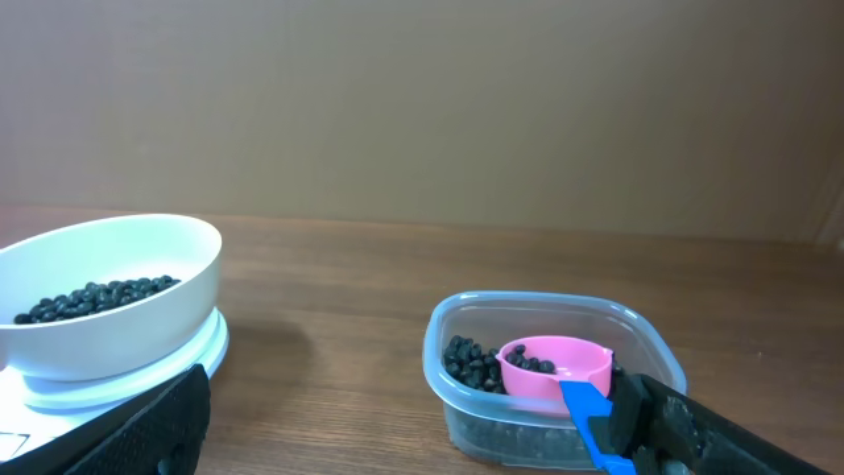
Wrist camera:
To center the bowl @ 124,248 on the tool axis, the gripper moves 27 cm left and 10 cm down.
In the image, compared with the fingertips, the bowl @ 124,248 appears higher.
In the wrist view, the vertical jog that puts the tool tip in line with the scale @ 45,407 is 15 cm down.
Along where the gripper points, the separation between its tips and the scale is 14 cm.
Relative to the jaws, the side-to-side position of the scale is 25 cm left.
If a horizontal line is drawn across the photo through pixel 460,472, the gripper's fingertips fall above it.
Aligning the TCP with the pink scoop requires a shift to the right.
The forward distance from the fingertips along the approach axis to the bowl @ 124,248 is 27 cm.
